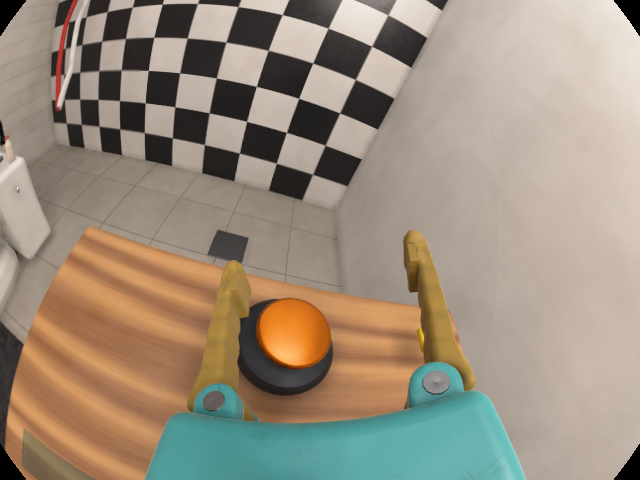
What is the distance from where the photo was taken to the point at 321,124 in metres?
1.373

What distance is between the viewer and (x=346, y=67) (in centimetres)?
109.9

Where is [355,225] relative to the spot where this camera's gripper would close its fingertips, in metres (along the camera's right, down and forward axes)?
(0.216, -0.108, 1.218)

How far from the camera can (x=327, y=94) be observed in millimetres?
1227

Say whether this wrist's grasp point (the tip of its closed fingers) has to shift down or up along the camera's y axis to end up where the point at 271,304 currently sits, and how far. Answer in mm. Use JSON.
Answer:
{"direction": "down", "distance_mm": 40}

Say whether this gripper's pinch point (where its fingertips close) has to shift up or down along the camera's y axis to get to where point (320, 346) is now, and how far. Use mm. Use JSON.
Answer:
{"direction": "down", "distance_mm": 76}

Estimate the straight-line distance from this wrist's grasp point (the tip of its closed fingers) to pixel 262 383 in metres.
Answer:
0.126

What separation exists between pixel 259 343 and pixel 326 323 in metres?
0.066

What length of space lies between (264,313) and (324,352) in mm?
63

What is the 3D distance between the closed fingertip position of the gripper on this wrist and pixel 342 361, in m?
0.135

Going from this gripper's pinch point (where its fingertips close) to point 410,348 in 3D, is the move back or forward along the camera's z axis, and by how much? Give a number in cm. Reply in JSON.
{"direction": "forward", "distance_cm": 10.1}

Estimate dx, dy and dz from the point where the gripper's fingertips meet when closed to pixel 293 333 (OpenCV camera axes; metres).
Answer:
(-0.026, 0.063, 0.012)

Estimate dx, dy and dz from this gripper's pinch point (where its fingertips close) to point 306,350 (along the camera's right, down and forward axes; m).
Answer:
(-0.014, 0.076, 0.005)

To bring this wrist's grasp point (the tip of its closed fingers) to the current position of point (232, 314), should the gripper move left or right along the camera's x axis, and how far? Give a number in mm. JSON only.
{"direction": "left", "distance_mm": 55}

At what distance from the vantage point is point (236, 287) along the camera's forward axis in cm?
14.1

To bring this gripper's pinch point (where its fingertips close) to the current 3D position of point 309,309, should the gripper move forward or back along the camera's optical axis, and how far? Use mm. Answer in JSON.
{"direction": "forward", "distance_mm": 35}

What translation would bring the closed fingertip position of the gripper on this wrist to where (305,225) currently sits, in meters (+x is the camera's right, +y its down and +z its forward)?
(-0.105, -0.121, 1.433)

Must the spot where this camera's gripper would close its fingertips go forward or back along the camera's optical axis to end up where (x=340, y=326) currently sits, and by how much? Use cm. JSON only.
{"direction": "forward", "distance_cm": 9.0}

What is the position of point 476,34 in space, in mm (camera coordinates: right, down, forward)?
(677, -889, 527)

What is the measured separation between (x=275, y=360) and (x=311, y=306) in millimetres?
65
